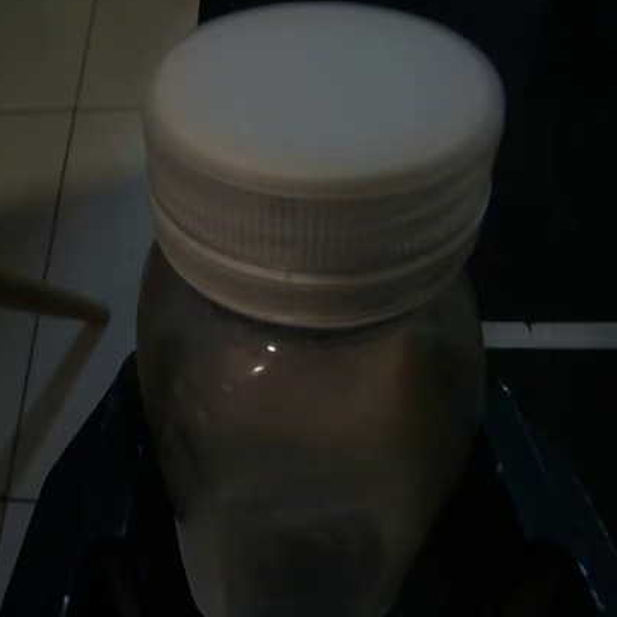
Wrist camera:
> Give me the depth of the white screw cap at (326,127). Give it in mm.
55
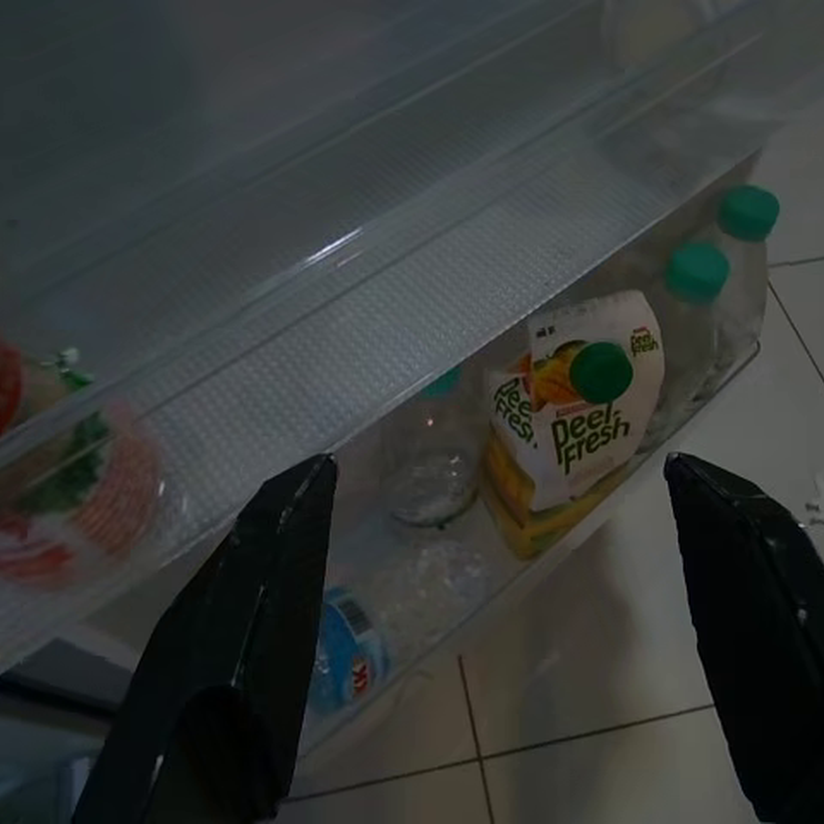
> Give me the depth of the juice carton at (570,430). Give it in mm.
316
